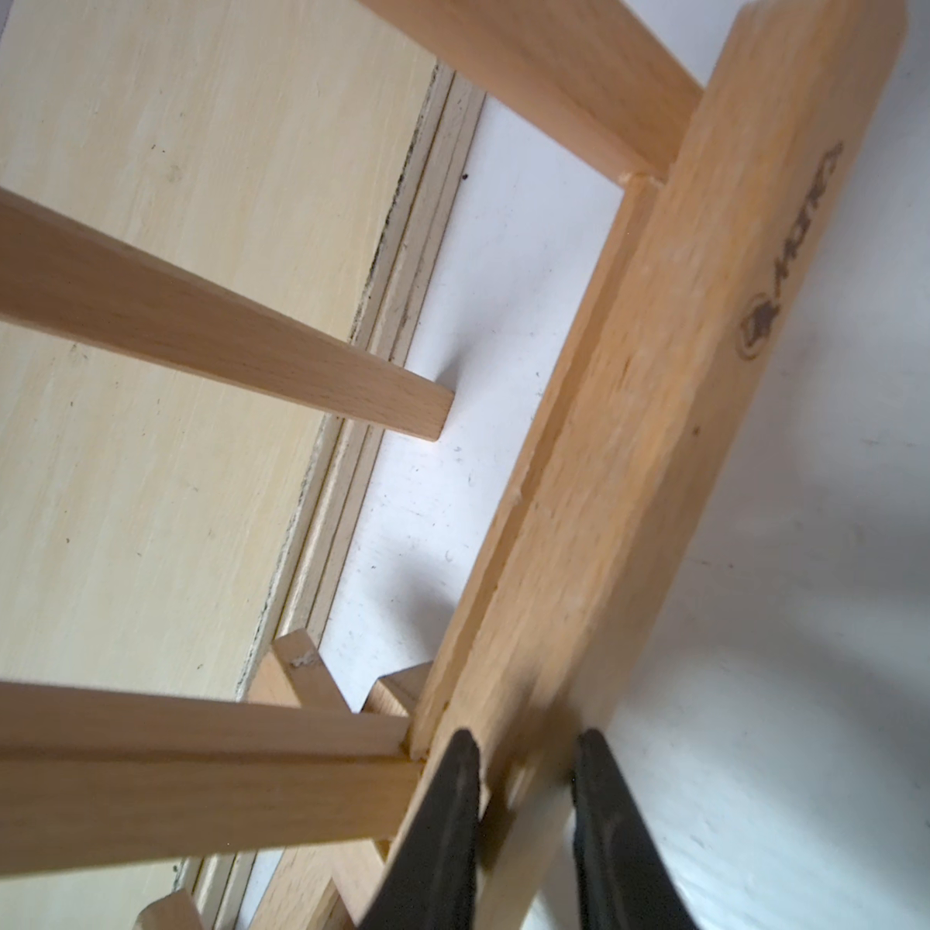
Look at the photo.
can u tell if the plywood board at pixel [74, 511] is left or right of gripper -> Aligning the TCP with the plywood board at pixel [74, 511] requires a shift to the left.
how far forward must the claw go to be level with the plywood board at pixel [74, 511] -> The remaining forward travel before the fingers are even with the plywood board at pixel [74, 511] is 17.6 cm.
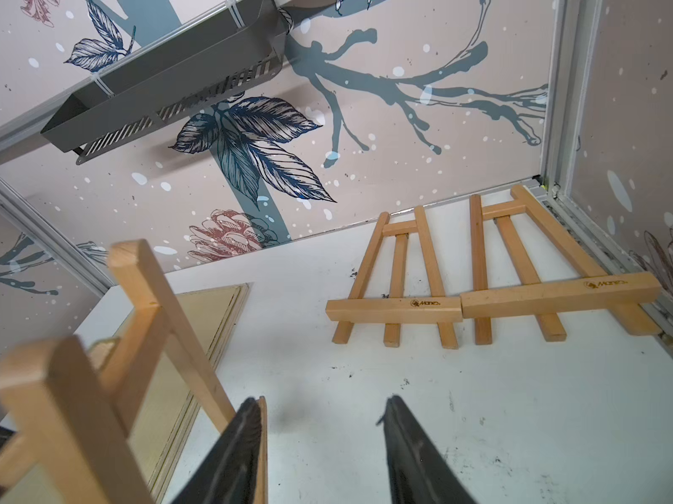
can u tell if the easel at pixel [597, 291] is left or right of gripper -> Aligning the TCP with the easel at pixel [597, 291] requires a shift to the right.
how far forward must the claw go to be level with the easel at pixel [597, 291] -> The remaining forward travel before the fingers are even with the easel at pixel [597, 291] is 20.2 cm.
